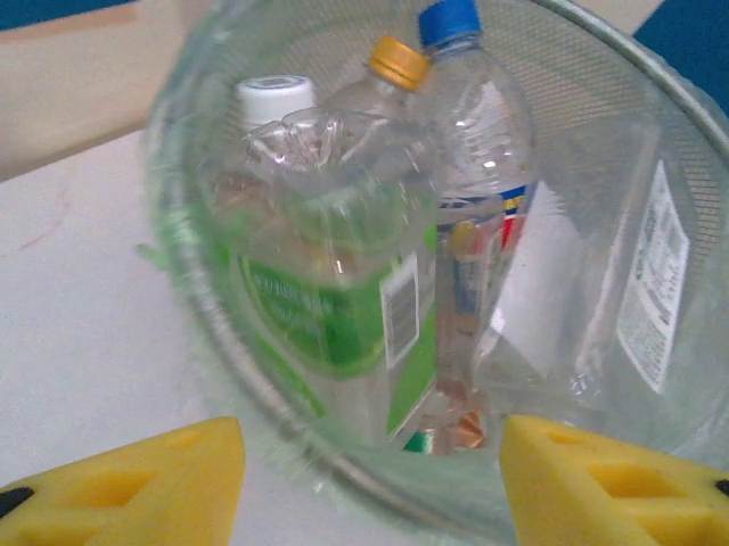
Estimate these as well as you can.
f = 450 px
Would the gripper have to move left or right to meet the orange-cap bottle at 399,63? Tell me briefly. From what I can see, right.
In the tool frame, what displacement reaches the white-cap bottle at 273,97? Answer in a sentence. In the gripper's frame, the offset from the fingertips to the white-cap bottle at 273,97 is 37 mm to the left, 59 mm up and 111 mm forward.
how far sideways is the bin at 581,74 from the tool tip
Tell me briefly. Approximately 120 mm to the right.
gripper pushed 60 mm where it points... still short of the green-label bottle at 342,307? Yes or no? no
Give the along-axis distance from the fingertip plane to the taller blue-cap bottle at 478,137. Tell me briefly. Estimated 172 mm.
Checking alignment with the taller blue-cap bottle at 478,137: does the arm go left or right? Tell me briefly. Right, I think.
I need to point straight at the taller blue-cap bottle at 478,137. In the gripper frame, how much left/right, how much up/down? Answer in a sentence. Move 56 mm to the right and 35 mm up.
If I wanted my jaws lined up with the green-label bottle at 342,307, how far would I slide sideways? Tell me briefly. Roughly 8 mm to the left.
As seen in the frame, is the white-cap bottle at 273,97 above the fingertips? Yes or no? Yes.
